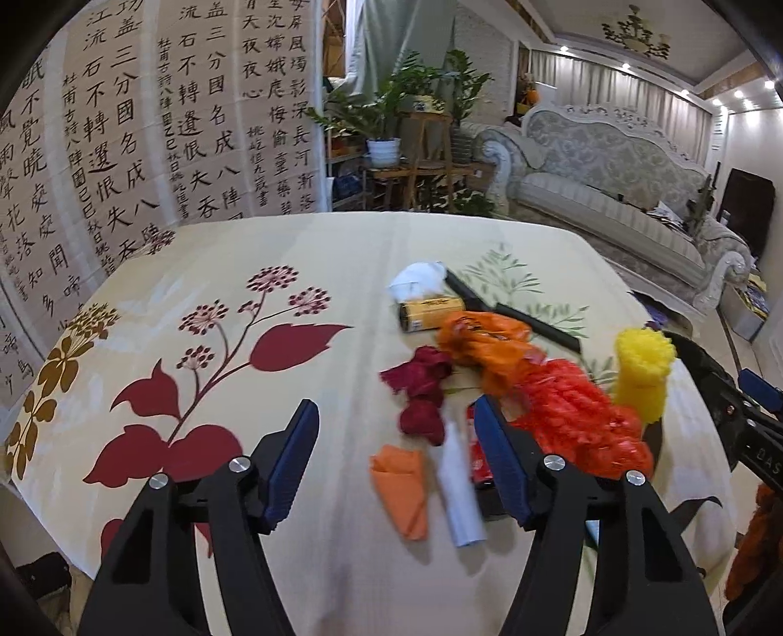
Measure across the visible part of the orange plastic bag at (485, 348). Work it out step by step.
True size: about 4.6 cm
Edges: (469, 365), (514, 319)
Apparent size = sqrt((514 - 469)^2 + (365 - 319)^2) = 64 px
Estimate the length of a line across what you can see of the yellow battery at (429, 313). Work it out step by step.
True size: about 5.4 cm
Edges: (399, 319), (465, 308)
Apparent size = sqrt((465 - 399)^2 + (319 - 308)^2) = 67 px
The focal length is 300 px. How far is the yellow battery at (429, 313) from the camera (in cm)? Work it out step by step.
Distance from the camera = focal length * true size / apparent size = 300 * 5.4 / 67 = 24.2 cm
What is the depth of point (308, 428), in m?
0.099
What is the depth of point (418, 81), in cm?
106.0
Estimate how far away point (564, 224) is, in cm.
144.3
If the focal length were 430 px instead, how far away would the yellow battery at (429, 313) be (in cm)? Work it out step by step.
Distance from the camera = focal length * true size / apparent size = 430 * 5.4 / 67 = 34.7 cm
